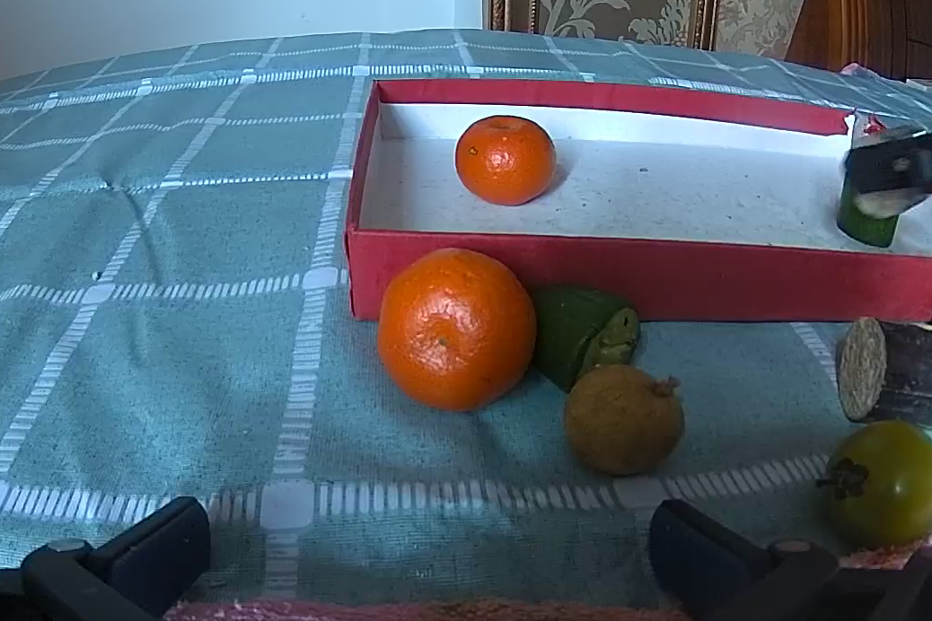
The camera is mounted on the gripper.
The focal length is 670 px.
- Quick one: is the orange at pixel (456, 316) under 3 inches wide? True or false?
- true
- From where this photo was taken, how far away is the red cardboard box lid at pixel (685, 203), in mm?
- 300 millimeters
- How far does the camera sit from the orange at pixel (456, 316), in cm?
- 16.9 centimeters
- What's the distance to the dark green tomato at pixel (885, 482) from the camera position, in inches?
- 5.1 inches
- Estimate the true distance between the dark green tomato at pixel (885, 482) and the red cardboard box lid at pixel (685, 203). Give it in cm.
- 19.9 centimeters
